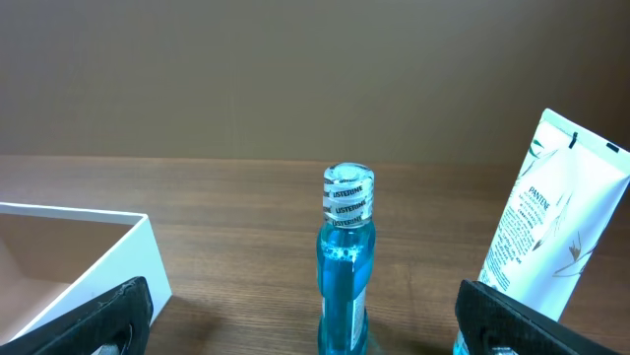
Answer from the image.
### Report x, y, z in cm for the bottle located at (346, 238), relative to the camera, with axes x right, y down, z forward.
(2.1, 3.7, 19.3)

### Give the position of the white tube in the camera frame (x right, y down, z forward), in cm.
(12.7, -0.1, 15.3)

